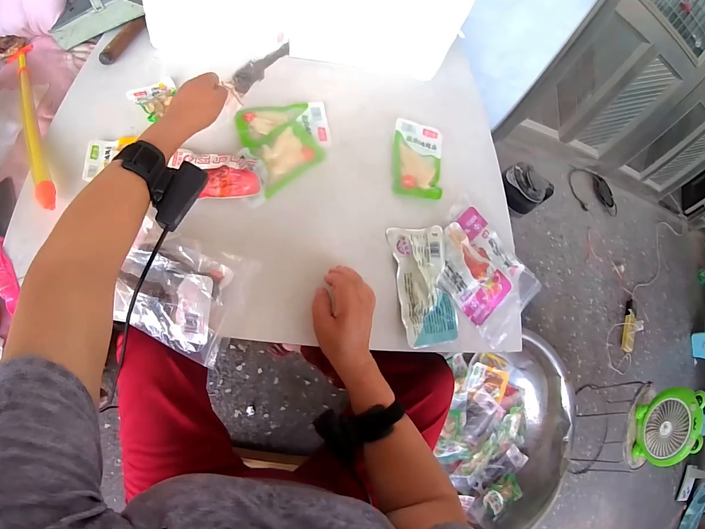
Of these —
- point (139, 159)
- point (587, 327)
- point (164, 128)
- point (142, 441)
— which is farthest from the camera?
point (587, 327)

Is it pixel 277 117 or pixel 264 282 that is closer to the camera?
pixel 264 282

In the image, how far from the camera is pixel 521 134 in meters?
1.267

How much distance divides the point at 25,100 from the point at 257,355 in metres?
0.784

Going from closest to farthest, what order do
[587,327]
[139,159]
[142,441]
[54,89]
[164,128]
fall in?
[139,159] < [164,128] < [142,441] < [54,89] < [587,327]

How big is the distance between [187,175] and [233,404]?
64.4 cm

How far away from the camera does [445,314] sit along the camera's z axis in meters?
0.468

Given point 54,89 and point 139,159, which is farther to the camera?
point 54,89

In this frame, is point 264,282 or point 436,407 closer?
point 264,282

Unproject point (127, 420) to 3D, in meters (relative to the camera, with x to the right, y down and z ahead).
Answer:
(-0.277, 0.208, 0.361)

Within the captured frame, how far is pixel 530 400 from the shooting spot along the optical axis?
38.65 inches

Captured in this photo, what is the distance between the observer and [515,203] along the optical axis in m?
0.997

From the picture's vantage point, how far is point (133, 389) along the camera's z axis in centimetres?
37.1

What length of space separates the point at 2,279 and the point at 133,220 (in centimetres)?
28.9

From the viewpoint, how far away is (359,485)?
38.9 cm

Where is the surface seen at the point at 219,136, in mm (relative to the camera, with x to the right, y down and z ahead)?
(-184, -182, 459)

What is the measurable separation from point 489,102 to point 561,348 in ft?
2.999

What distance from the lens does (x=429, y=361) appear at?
54.6 cm

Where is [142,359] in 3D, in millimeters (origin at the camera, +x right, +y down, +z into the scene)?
(-259, 125, 383)

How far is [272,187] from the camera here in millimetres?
470

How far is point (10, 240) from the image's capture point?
334 millimetres

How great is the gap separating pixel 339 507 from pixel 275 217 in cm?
35.5

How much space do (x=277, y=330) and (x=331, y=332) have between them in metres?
0.085
